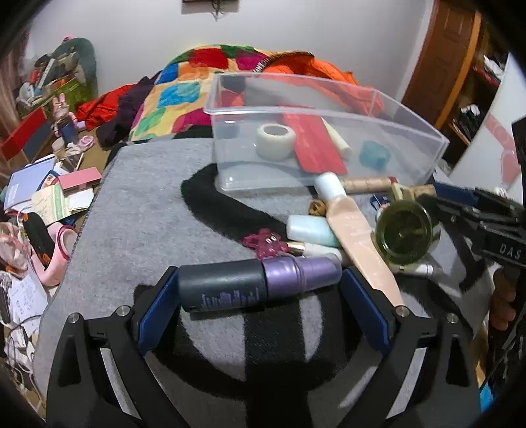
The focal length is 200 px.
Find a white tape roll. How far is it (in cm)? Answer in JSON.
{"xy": [274, 145], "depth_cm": 14.2}
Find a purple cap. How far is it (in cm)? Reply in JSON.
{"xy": [289, 275], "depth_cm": 9.8}
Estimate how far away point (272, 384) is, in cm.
7.6
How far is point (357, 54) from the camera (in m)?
1.304
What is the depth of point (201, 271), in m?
0.093
